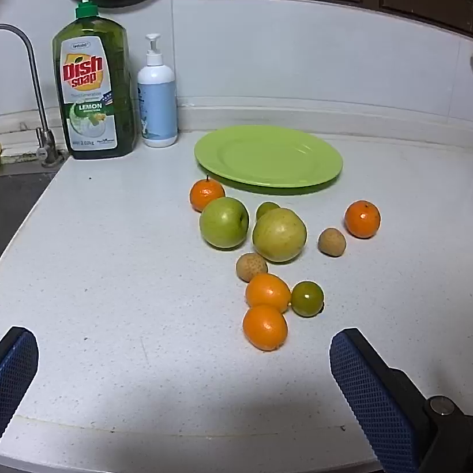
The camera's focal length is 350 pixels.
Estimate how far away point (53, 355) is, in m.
0.256
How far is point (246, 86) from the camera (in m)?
0.603
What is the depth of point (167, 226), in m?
0.393
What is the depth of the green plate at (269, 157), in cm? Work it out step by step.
Actual size ≈ 22.1 cm
Edges: (194, 148), (343, 166)
Apparent size = √((343 − 194)² + (166 − 148)²) = 150 px
Depth = focal length × actual size ÷ apparent size = 350 × 22.1 ÷ 150 = 51.6 cm
